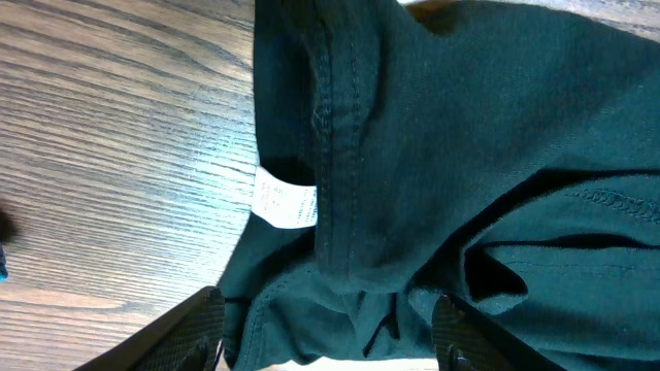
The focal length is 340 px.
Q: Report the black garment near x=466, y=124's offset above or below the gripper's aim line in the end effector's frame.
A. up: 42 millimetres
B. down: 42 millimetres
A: A
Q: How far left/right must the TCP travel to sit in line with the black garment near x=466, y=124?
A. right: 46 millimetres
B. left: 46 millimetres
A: A
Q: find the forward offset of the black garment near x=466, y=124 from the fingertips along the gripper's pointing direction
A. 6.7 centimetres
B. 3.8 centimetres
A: B
